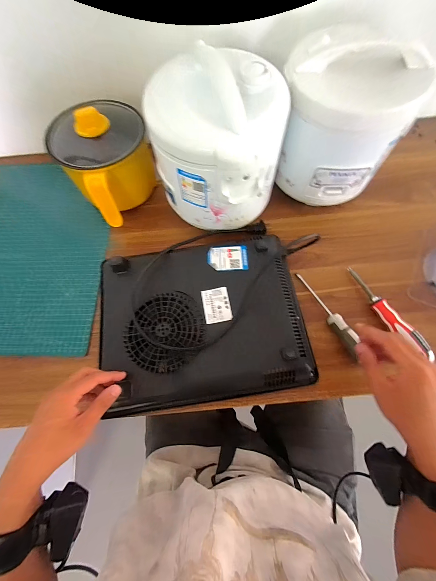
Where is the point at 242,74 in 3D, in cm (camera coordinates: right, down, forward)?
(3.3, -28.7, 31.6)

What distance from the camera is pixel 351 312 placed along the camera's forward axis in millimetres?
421

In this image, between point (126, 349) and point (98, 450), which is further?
point (98, 450)

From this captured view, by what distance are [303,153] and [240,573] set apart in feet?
1.795

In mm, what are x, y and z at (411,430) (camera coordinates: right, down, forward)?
(217, 157, 267)

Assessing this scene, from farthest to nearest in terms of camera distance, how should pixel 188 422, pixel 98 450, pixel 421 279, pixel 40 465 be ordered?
pixel 98 450
pixel 188 422
pixel 421 279
pixel 40 465

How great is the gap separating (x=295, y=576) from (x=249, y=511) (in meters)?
0.081

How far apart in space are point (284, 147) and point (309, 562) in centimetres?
55.4

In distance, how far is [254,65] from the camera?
0.321 metres

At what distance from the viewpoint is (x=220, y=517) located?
0.837 ft

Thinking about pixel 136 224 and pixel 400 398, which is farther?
pixel 136 224

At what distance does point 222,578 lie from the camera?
205mm

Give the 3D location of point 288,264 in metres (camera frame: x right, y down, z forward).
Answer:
(0.135, -0.049, 0.454)

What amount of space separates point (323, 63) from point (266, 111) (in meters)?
0.143

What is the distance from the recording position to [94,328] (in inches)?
16.68

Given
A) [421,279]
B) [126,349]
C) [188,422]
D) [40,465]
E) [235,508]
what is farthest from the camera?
[188,422]

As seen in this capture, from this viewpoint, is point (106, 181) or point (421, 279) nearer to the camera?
point (106, 181)

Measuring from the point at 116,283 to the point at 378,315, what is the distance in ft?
1.478

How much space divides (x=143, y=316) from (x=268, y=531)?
31.2cm

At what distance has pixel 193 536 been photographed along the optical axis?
0.235 m

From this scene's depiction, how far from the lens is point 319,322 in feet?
1.350

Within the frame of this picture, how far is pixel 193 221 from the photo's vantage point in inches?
17.75

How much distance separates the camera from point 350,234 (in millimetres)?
493
